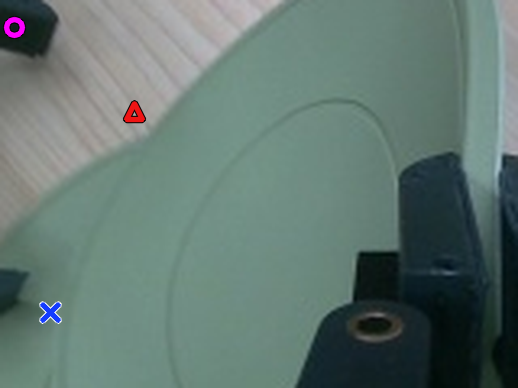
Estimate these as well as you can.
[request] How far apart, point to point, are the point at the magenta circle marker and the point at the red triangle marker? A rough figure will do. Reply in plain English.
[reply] approx 47 millimeters
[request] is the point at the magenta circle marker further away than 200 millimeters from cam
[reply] Yes
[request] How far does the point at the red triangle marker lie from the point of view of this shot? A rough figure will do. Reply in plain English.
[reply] 255 millimeters.
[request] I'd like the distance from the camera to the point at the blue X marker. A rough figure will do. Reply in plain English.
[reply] Close to 227 millimeters.
